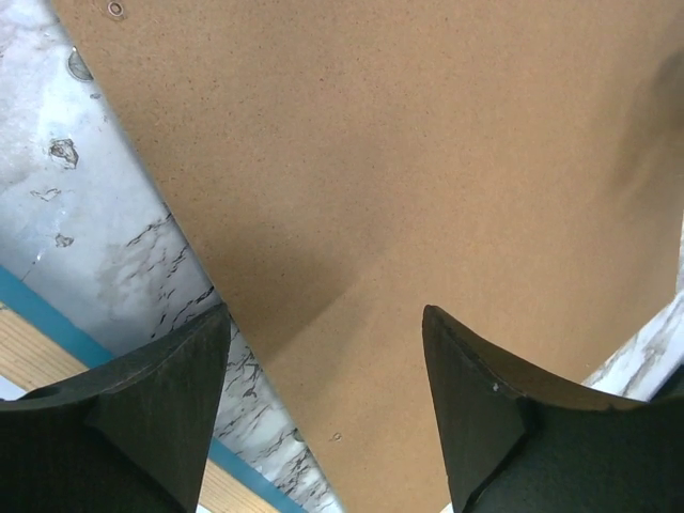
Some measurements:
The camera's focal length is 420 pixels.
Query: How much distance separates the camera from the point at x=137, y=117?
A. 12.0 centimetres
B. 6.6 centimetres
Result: A.
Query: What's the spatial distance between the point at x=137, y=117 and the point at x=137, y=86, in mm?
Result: 8 millimetres.
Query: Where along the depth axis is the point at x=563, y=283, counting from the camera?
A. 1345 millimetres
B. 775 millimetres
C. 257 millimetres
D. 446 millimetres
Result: C.
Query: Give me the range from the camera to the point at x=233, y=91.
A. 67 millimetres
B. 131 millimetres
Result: B.
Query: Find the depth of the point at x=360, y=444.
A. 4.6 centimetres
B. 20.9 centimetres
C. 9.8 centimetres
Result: B.
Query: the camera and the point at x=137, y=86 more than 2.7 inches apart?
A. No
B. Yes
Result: B.
